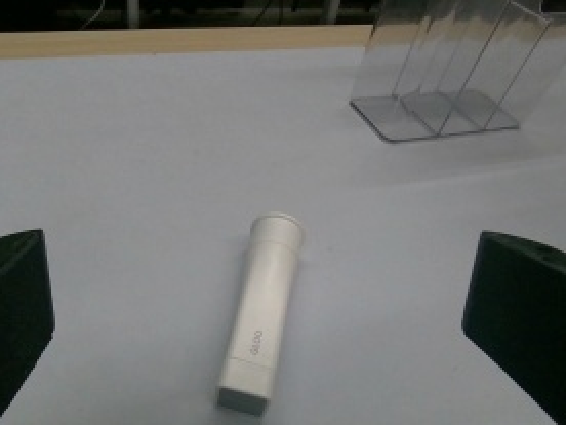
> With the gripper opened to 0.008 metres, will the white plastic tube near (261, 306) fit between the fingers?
No
